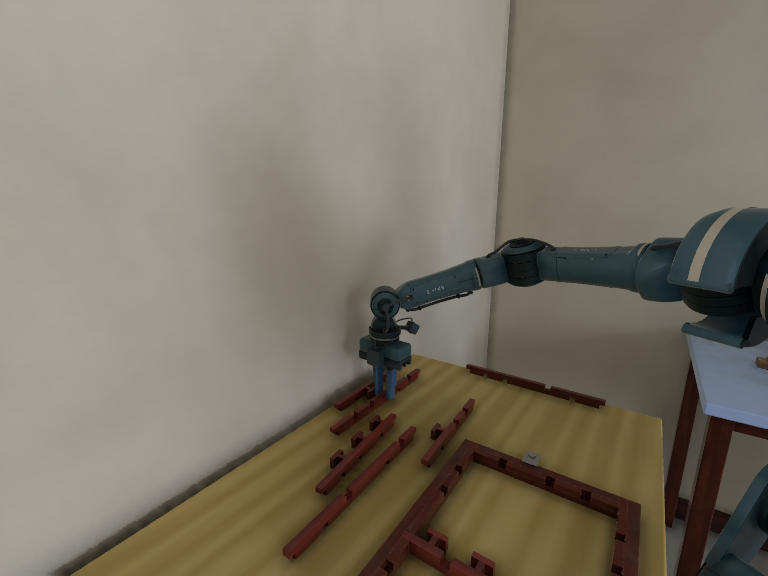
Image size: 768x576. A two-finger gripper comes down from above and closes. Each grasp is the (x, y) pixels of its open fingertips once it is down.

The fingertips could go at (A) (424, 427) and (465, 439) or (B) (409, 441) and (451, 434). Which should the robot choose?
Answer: A

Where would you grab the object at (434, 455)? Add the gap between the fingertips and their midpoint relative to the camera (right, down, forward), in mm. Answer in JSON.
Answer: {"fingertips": [[426, 438], [465, 430]], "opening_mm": 85, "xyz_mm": [120, 281, 730]}

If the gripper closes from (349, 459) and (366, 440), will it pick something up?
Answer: No

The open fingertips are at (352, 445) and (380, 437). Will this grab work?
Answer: No

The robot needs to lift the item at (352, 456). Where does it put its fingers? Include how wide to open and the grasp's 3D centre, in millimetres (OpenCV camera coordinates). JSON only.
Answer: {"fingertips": [[344, 446], [369, 456]], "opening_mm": 55, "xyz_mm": [-49, 293, 680]}

